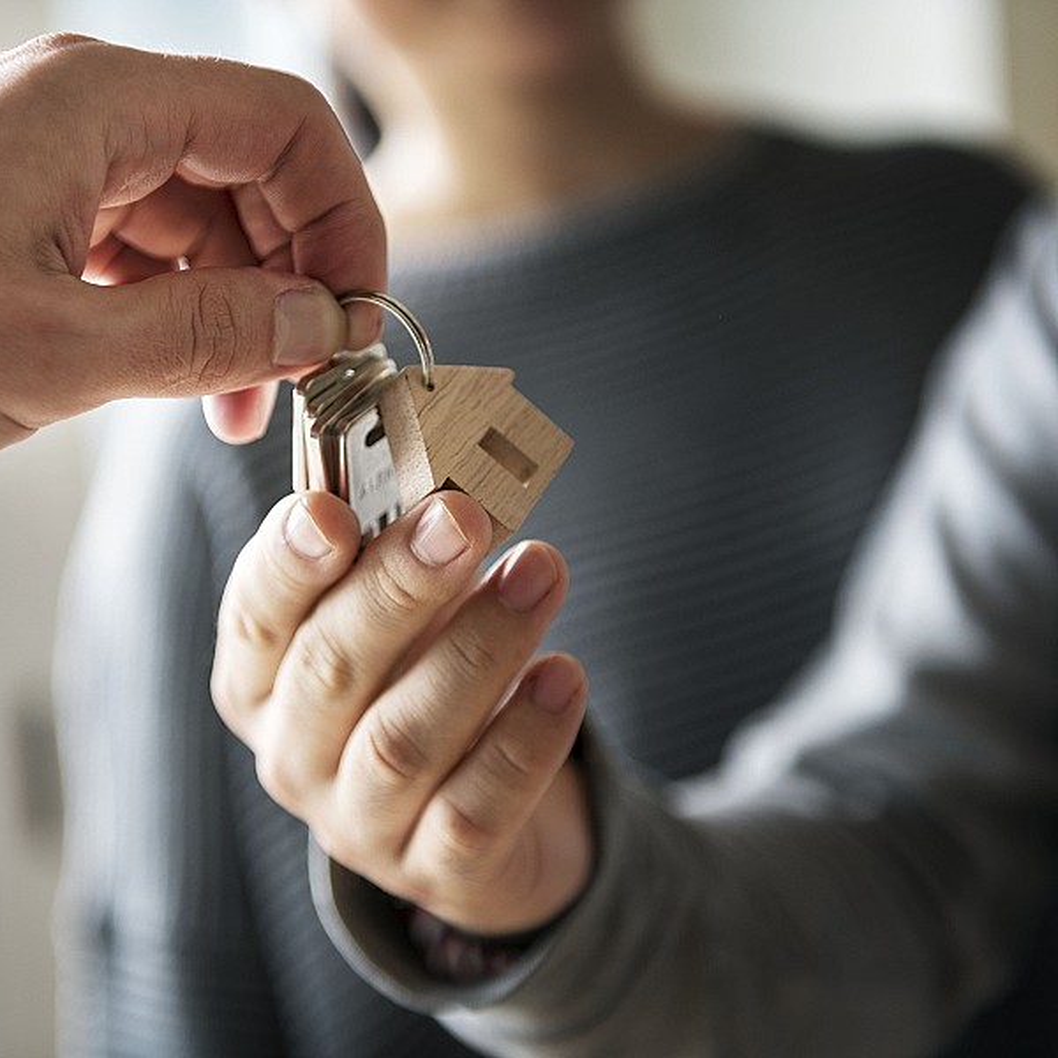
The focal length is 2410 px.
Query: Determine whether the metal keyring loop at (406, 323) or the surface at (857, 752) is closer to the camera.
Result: The metal keyring loop at (406, 323) is the nearer one.
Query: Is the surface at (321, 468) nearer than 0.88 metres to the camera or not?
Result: Yes
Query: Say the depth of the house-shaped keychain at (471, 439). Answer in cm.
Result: Approximately 51.2 centimetres.
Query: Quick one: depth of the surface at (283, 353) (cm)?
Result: Maybe 51.3 centimetres.
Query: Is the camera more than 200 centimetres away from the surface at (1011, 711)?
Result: No
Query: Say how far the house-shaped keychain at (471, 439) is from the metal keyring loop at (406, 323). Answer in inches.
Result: Roughly 1.1 inches in a straight line.
